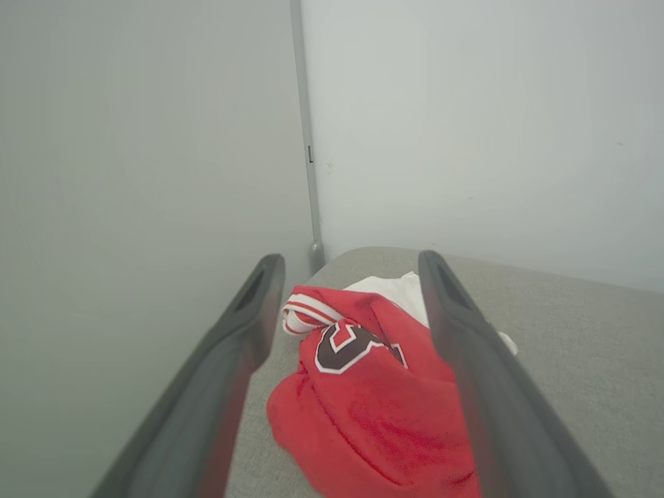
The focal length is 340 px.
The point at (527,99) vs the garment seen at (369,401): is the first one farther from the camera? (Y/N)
Y
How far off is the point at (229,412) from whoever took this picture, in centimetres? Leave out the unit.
7.1
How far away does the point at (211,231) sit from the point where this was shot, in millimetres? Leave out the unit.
545
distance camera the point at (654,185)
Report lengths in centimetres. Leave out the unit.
45.8
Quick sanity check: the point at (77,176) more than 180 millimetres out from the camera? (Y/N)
Y
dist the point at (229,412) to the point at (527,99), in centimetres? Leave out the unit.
61.3
